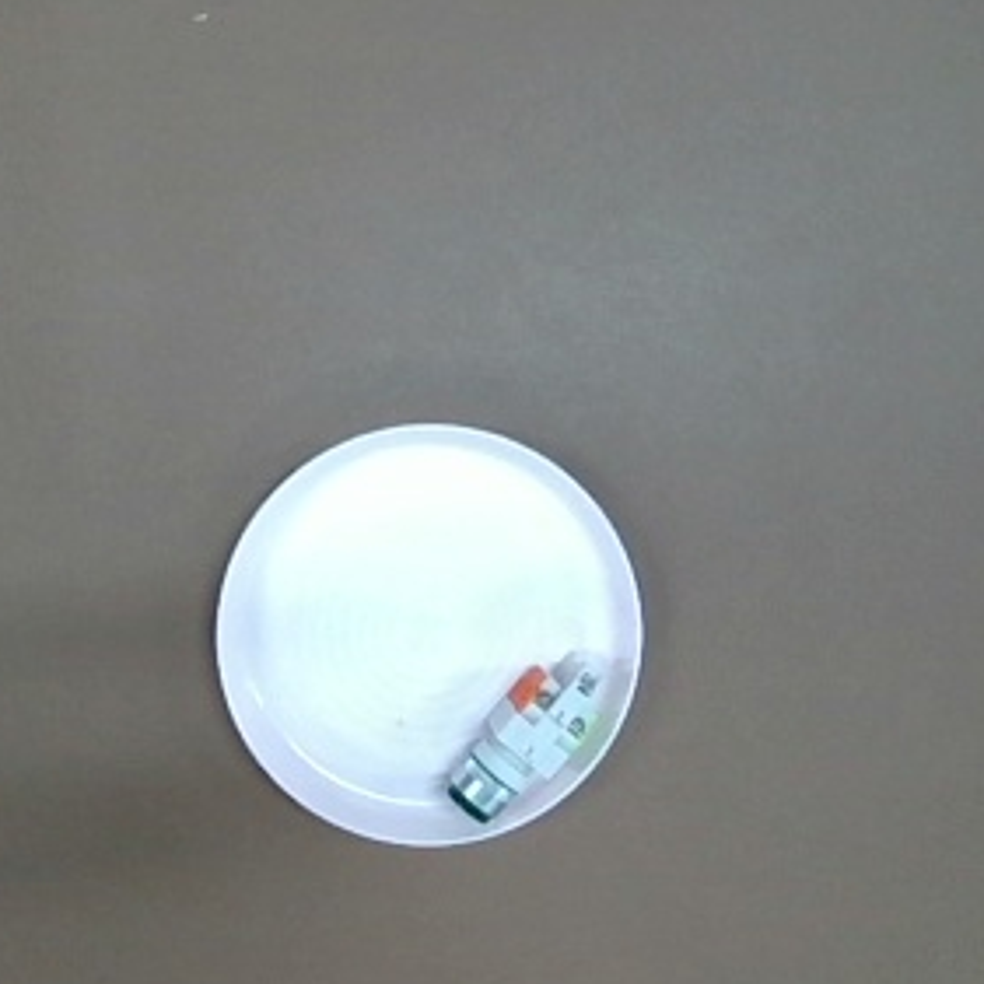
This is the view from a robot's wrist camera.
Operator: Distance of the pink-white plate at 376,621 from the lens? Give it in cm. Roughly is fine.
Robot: 60 centimeters
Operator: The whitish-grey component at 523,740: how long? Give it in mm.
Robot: 86 millimeters
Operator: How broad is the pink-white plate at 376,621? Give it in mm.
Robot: 187 millimeters
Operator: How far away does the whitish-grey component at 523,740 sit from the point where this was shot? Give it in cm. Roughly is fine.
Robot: 58 centimeters
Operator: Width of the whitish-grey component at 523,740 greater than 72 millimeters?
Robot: no
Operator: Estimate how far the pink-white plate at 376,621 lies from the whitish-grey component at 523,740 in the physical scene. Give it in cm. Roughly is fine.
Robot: 8 centimeters
